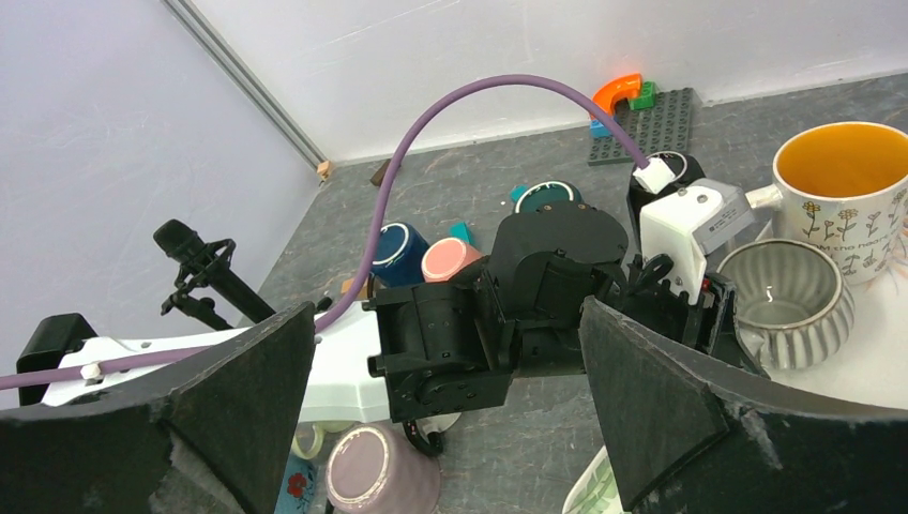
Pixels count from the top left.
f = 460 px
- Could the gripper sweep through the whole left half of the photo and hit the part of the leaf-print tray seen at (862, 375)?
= no
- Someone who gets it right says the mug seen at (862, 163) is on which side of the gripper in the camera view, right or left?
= right
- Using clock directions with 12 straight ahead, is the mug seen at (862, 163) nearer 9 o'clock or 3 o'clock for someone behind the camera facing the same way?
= 3 o'clock
